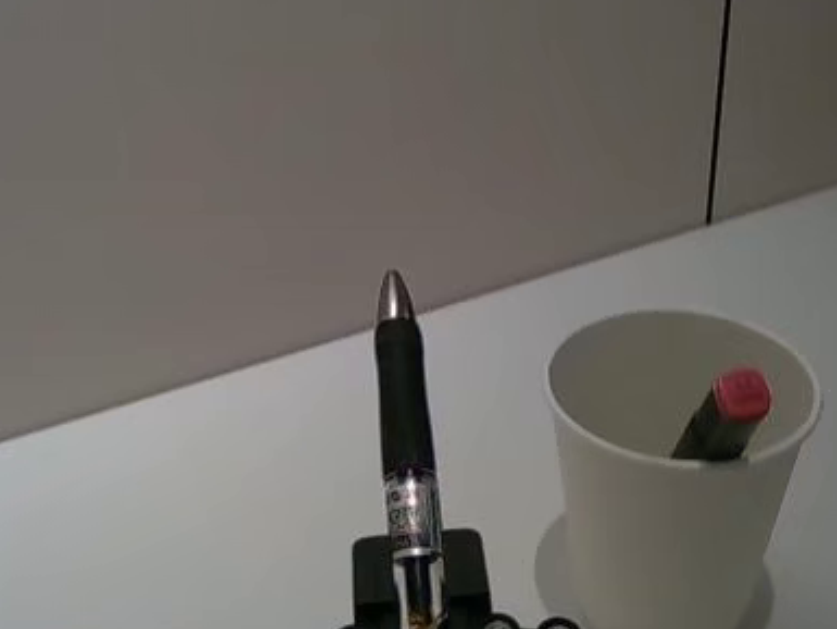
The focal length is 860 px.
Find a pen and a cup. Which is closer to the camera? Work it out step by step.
Pen: pixel (716, 436), depth ≈ 23.4 cm
Cup: pixel (668, 534), depth ≈ 27.2 cm
Depths: 23.4 < 27.2
Closer to the camera: pen
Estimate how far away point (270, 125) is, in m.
0.459
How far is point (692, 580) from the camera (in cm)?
28.8
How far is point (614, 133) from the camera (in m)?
0.546
